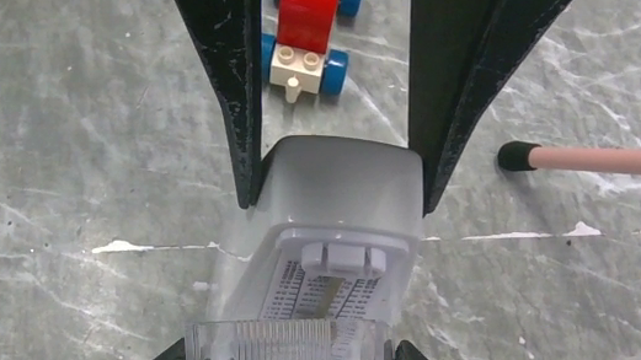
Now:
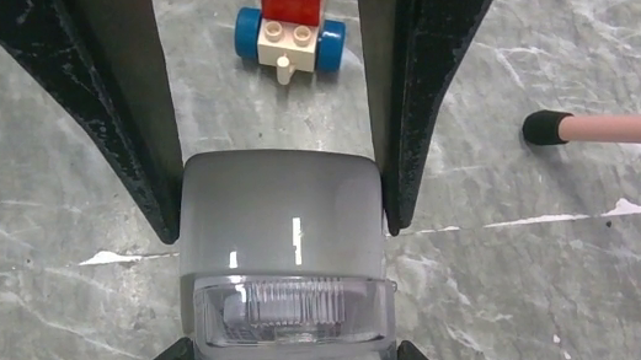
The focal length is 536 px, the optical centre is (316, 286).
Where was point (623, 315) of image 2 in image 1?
[579, 322]
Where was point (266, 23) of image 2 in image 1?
[280, 48]
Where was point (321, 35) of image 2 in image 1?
[327, 62]
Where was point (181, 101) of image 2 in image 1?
[196, 111]
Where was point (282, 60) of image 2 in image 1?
[292, 81]
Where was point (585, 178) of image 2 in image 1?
[549, 202]
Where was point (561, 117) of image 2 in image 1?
[531, 147]
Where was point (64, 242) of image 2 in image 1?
[81, 230]
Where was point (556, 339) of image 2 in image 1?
[522, 341]
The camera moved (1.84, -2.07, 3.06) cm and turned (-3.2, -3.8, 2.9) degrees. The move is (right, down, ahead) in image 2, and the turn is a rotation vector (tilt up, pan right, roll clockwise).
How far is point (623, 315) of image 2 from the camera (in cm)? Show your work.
Match in image 1: (579, 322)
Lens distortion: small
With the camera's turn undone = (579, 322) rotated by (3.2, 3.8, -2.9) degrees = (625, 278)
Parallax in y = 278 − 315 = -37 px
Pixels from centre = 278 − 286 = -8 px
Depth = (focal length × move down − pixels from centre × move ahead) / parallax = (536 × (-2.07) − (-8) × 3.06) / (-37) = (-1109.52 − (-24.48)) / (-37) = -1085.04 / (-37) = 29.3 cm
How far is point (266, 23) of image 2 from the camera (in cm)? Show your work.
Match in image 1: (280, 48)
Lens distortion: small
With the camera's turn undone = (280, 48) rotated by (3.2, 3.8, -2.9) degrees = (302, 13)
Parallax in x = 302 − 266 = 36 px
Pixels from centre = 302 − 316 = -14 px
Depth = (focal length × move right − pixels from centre × move ahead) / parallax = (536 × 1.84 − (-14) × 3.06) / 36 = (986.24 − (-42.84)) / 36 = 1029.08 / 36 = 28.6 cm
